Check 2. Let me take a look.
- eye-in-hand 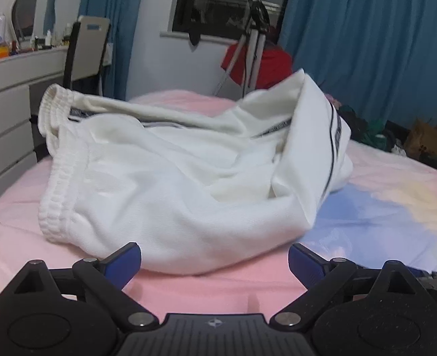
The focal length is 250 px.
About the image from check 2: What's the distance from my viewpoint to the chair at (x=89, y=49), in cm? 123.5
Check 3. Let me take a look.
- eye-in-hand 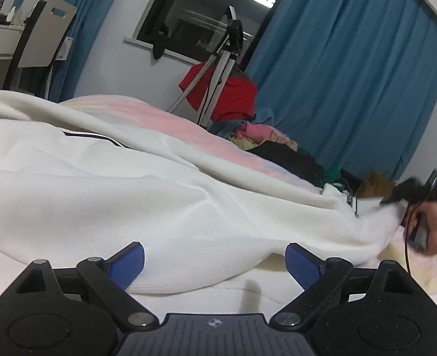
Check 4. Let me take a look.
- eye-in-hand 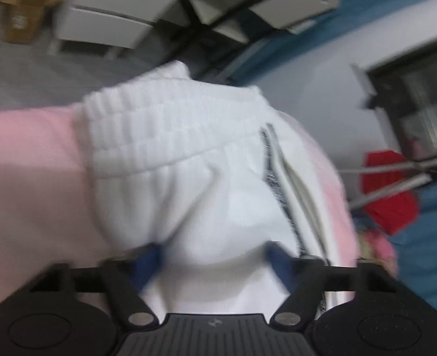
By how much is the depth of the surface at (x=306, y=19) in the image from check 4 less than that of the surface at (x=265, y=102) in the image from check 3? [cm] 57.3
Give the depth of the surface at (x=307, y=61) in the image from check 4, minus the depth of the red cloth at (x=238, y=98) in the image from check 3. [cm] 26.7
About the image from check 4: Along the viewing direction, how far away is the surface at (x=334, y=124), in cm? 160.3
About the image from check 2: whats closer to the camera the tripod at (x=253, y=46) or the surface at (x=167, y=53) tripod at (x=253, y=46)
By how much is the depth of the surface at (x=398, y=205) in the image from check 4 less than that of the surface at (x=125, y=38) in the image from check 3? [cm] 56.9
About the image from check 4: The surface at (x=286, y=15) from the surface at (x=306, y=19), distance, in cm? 16.6
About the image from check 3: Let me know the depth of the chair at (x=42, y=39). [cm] 91.2
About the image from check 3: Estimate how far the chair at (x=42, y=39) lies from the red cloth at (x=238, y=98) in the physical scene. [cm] 115.7
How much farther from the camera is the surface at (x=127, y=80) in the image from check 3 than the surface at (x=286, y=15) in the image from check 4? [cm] 67.3
